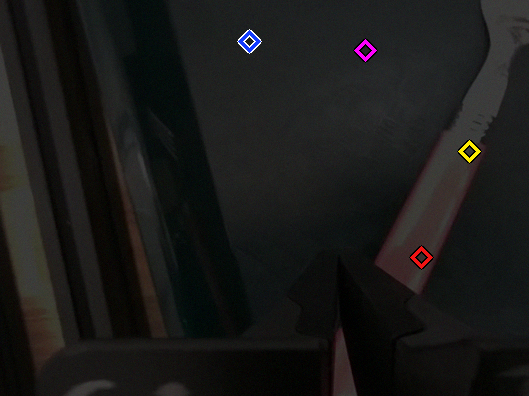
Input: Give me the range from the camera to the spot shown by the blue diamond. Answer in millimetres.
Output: About 136 mm from the camera.
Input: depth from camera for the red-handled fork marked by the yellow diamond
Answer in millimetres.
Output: I'd say 113 mm.
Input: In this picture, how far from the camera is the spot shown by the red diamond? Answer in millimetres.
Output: Around 113 mm.
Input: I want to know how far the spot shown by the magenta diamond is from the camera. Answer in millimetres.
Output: 126 mm.
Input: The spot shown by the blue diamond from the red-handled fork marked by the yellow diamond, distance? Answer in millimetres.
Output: Roughly 85 mm in a straight line.
